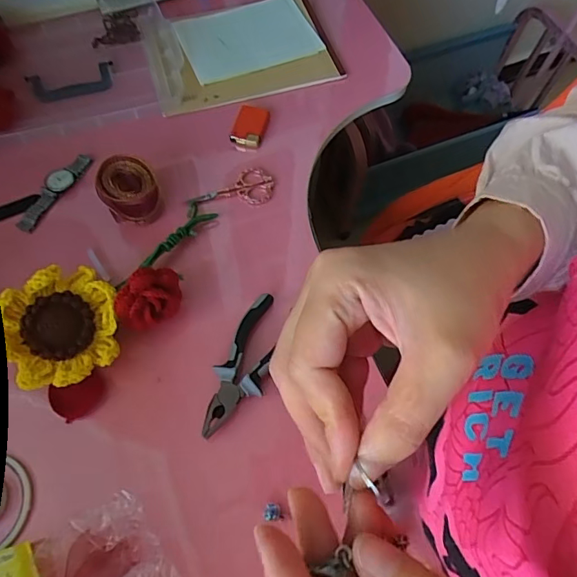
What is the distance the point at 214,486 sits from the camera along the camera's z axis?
0.442 meters

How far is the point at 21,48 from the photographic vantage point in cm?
66.7

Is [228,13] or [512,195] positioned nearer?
[512,195]

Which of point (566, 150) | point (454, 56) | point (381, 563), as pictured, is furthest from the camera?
point (454, 56)

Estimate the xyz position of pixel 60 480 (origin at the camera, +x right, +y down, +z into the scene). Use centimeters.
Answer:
(-20.9, 17.6, 42.7)

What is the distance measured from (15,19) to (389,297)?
30.73 inches

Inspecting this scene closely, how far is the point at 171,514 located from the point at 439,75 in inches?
57.09

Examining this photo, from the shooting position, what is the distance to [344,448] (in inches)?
6.82

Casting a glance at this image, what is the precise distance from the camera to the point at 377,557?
0.515 ft

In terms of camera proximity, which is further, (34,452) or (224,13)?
(224,13)

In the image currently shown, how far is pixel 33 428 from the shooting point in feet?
1.431

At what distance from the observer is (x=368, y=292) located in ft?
0.598

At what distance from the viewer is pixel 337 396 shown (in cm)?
17.7

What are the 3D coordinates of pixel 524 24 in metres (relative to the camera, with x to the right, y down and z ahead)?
(0.708, -0.793, 1.396)

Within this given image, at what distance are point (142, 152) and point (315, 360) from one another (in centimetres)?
89.6

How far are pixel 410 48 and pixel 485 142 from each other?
38.0cm

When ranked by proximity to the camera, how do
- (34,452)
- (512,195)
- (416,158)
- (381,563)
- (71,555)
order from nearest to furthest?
1. (381,563)
2. (512,195)
3. (71,555)
4. (34,452)
5. (416,158)

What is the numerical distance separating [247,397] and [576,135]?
0.344 metres

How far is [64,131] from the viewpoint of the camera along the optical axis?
2.002 feet

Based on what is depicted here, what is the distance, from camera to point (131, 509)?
0.385 metres

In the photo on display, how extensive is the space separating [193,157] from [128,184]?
1.679ft

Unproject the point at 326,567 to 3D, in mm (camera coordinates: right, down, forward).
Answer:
(13, 97, 161)

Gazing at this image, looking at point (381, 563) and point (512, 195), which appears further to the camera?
point (512, 195)
